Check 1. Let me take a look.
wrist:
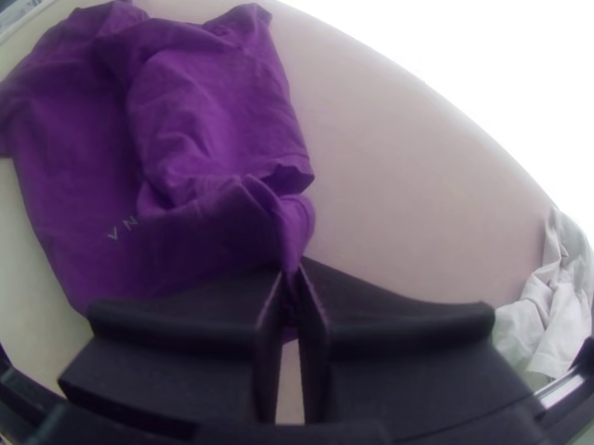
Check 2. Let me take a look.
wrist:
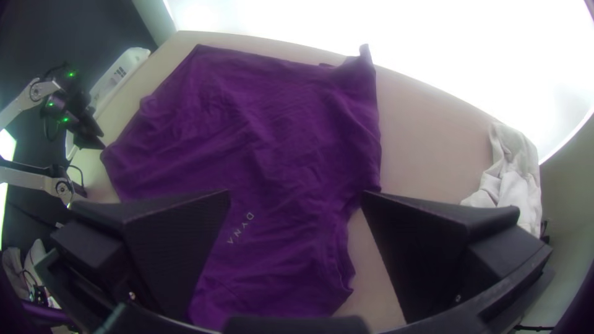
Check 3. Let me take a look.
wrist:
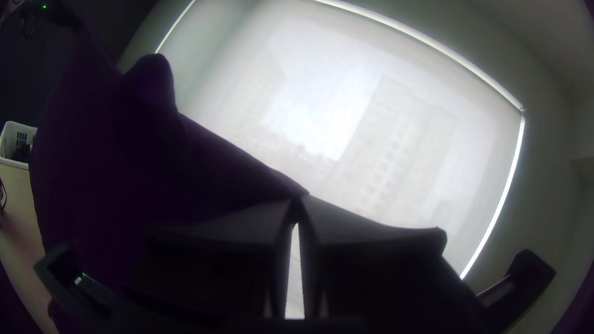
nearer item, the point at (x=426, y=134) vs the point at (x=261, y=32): point at (x=426, y=134)
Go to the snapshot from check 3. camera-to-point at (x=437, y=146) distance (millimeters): 655
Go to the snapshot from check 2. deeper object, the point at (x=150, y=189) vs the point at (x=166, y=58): point at (x=166, y=58)
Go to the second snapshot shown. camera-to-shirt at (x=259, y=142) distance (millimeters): 345
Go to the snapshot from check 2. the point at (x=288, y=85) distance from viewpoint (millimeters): 402
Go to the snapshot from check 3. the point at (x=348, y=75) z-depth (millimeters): 760
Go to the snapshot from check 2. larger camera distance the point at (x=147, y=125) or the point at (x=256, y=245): point at (x=147, y=125)
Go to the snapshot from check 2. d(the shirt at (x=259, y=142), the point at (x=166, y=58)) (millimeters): 533
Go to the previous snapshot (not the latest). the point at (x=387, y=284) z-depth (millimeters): 223
